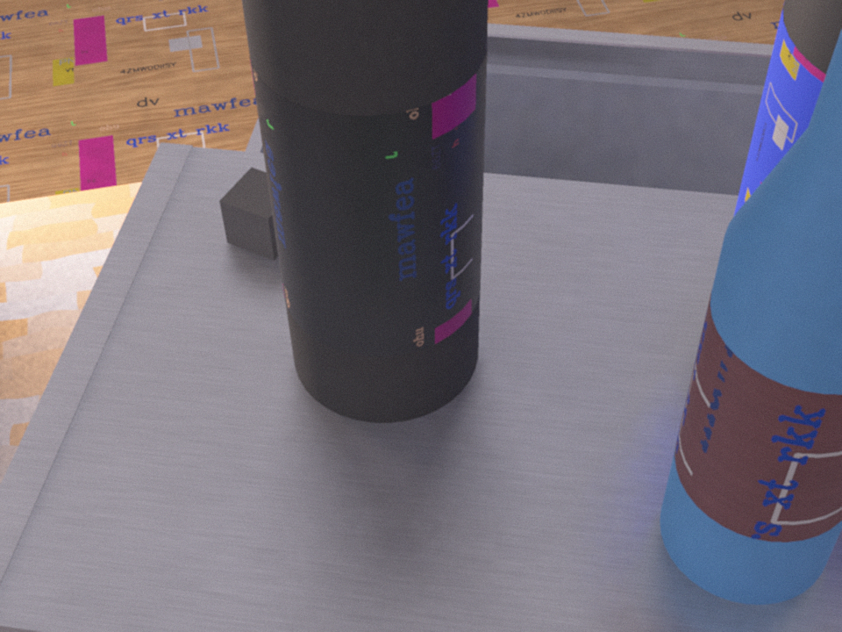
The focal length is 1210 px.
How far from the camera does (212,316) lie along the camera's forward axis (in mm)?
512

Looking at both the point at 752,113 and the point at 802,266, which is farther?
the point at 752,113

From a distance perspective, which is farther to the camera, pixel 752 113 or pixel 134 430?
pixel 752 113

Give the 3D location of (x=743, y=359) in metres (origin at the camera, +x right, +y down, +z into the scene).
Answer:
(0.090, 0.012, 0.339)

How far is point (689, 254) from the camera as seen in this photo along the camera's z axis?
0.532m

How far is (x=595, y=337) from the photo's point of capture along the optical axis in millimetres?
500

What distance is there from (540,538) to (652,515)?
0.042 metres

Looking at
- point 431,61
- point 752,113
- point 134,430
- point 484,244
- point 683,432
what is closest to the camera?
point 431,61

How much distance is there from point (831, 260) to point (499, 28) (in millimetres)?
407

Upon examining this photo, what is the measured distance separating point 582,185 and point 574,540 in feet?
0.630

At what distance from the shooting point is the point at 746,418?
0.352 meters

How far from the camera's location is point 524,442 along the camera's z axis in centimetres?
46.4

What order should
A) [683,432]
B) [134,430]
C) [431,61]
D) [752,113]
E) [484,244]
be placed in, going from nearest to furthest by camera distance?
[431,61]
[683,432]
[134,430]
[484,244]
[752,113]

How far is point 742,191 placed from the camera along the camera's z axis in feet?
1.429

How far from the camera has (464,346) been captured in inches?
18.25

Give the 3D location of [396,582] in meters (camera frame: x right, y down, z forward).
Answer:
(-0.008, 0.093, 0.424)

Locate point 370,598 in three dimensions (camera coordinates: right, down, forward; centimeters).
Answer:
(-1.8, 9.8, 42.0)

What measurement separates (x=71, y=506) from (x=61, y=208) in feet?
2.442

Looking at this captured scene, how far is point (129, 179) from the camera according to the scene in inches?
82.34

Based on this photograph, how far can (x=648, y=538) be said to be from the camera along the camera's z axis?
0.435 m

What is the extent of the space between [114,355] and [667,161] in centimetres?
36.3

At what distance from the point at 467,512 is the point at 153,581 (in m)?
0.115

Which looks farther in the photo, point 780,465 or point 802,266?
point 780,465
